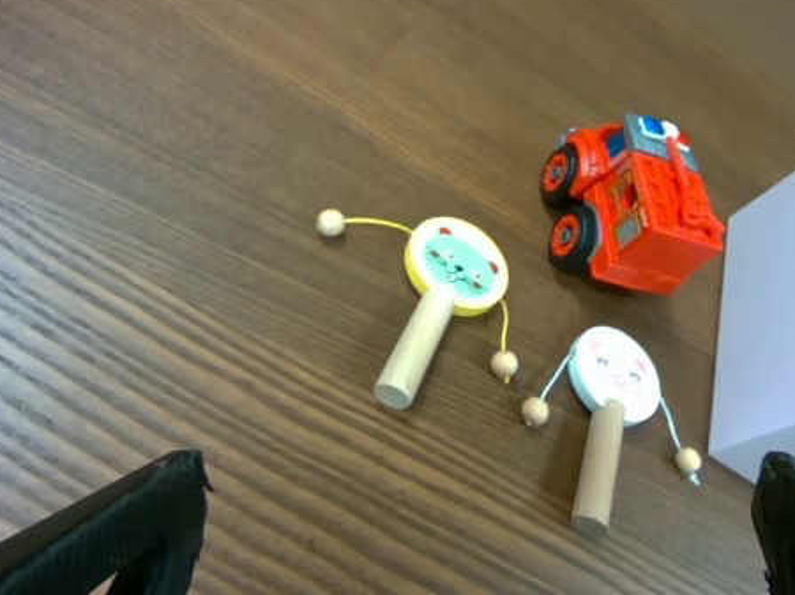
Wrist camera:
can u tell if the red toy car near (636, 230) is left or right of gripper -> right
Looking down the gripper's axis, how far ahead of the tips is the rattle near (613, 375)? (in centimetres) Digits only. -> 15.4
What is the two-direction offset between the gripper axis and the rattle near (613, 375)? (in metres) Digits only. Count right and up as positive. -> 0.063, -0.090
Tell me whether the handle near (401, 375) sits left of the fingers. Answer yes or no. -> yes
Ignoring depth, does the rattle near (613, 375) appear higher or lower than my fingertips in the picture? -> higher
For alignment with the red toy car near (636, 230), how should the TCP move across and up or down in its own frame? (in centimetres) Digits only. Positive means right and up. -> 7.0, -2.2
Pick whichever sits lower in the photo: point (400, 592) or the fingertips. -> point (400, 592)
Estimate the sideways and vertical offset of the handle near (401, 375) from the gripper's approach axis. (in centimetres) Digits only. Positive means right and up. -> -2.9, -5.3
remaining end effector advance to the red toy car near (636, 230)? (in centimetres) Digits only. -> 17.1
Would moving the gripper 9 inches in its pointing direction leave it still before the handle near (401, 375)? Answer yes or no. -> no
